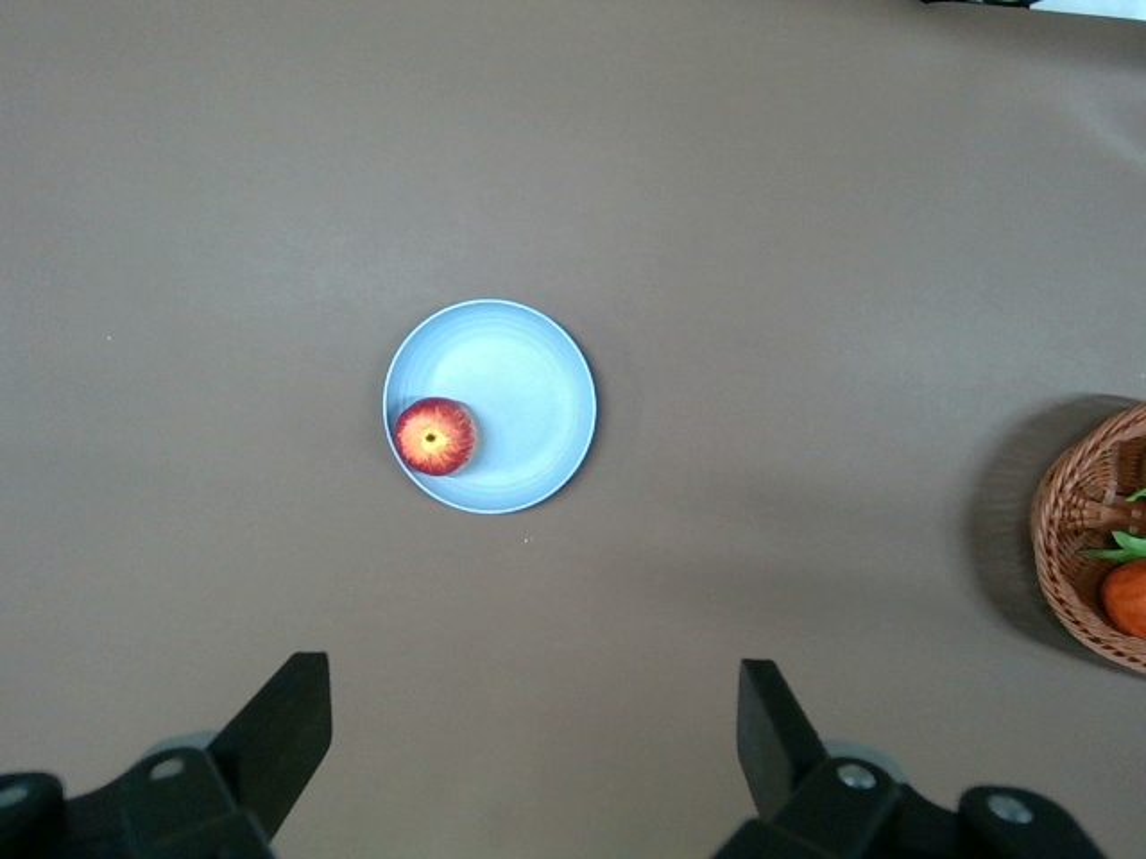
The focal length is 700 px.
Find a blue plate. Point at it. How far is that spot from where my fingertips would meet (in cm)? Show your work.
Where the fingertips would meet: pixel (535, 699), depth: about 16.4 cm
Blue plate: pixel (495, 357), depth: about 65.6 cm
Ahead = object depth - fingertip depth = 65.6 - 16.4 = 49.2 cm
Right of the fingertips: about -6.8 cm
Down from the fingertips: about -13.8 cm
Distance = sqrt(ahead^2 + right^2 + down^2) = sqrt(49.2^2 + (-6.8)^2 + (-13.8)^2) = 51.5 cm
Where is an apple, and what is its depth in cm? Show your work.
Location: (436, 430)
Edge pixels: (394, 436), (477, 436)
Span in pixels = 477 - 394 = 83 px
Actual span: about 7.3 cm
Depth = focal length * actual span / span in pixels = 700 * 7.3 / 83 = 61.6 cm
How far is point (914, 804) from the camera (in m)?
0.105
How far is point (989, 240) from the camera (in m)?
0.640
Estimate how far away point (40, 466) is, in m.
0.683
